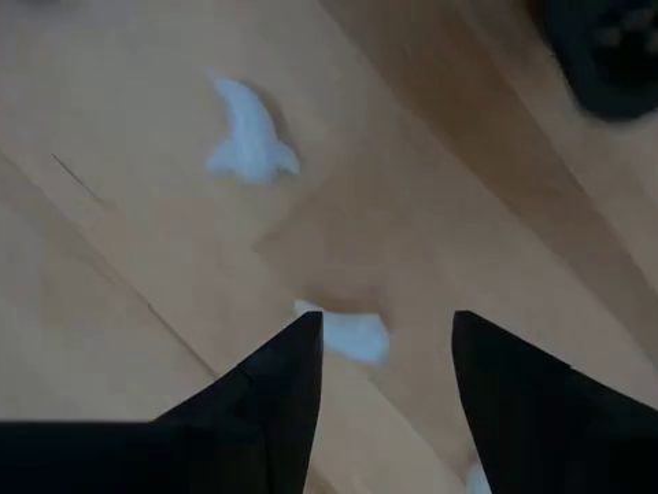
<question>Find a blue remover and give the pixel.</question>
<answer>No blue remover in this image.</answer>
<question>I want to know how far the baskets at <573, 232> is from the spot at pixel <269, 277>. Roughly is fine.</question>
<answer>Baskets not found.</answer>
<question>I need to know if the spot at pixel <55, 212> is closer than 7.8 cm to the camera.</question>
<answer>No.</answer>
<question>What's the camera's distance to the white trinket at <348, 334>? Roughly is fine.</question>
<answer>Approximately 15 cm.</answer>
